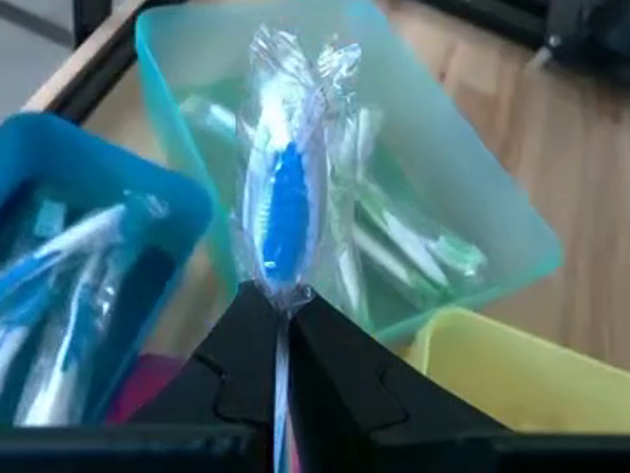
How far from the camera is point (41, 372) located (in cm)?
24.1

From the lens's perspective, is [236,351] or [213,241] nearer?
[236,351]

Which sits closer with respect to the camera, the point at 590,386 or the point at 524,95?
the point at 590,386

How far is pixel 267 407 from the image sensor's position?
0.064 m

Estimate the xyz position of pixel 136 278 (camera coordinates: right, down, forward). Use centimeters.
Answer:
(-10.0, 2.4, 30.7)

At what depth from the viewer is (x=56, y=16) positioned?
1580 millimetres

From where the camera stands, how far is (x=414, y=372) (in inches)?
2.91

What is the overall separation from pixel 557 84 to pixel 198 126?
1.193ft

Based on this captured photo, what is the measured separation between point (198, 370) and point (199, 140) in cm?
30.9

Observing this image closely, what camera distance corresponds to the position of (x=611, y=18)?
1.768ft

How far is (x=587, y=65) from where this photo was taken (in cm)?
56.0

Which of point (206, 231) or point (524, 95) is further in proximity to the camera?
point (524, 95)

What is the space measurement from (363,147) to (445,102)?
62 millimetres

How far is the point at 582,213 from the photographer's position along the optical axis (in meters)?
0.476

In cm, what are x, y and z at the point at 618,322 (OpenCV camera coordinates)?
(20.7, 5.9, 42.8)

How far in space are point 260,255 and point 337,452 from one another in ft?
0.119

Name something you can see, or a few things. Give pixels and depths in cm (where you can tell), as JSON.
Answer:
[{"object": "teal bin", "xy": [451, 166], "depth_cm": 40.5}, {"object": "blue-accented toothbrush", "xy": [278, 182]}]

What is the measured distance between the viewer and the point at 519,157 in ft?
1.610
